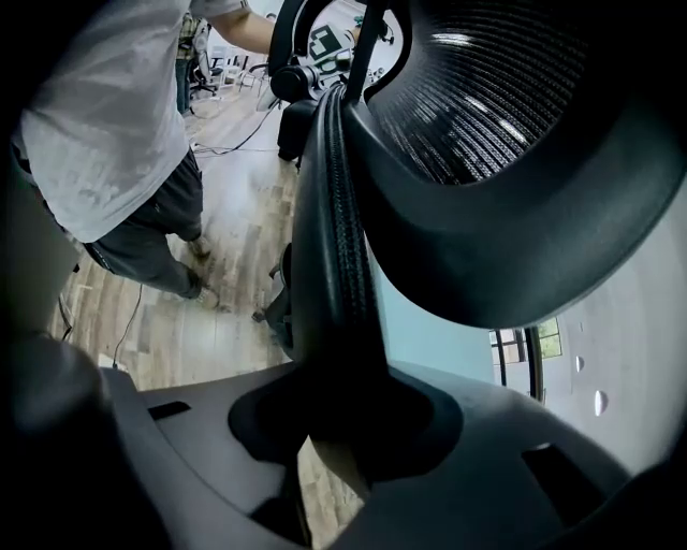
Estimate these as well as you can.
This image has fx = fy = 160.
**Question:** Which is at a greater distance from the camera, the point at (200, 312) or the point at (253, 140)?
**Answer:** The point at (253, 140).

**Question:** Measure the straight-line distance from the point at (253, 140) to the point at (280, 155). (Unit: cm) Roughly is fine.
**Answer:** 49 cm.

**Question:** What depth does the camera see the point at (234, 245) at? (Unit: cm) Roughly is fine.
**Answer:** 106 cm.

**Question:** Which object lies further away from the lens, the point at (260, 303) or the point at (280, 155)?
**Answer:** The point at (280, 155).

**Question:** How far off is the point at (209, 184) from whoever took this picture? (Unit: cm) Roughly is fine.
**Answer:** 112 cm.

**Question:** Where along the depth axis is the point at (229, 295), counting from the camera? (Unit: cm) Roughly is fine.
**Answer:** 92 cm.

